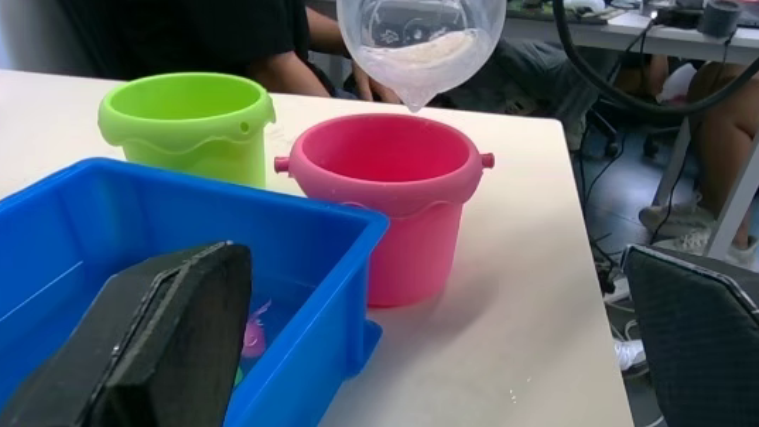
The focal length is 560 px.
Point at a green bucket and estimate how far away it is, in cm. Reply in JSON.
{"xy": [192, 122], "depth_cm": 33.9}
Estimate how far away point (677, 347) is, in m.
0.08
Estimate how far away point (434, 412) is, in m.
0.28
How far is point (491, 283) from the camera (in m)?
0.37
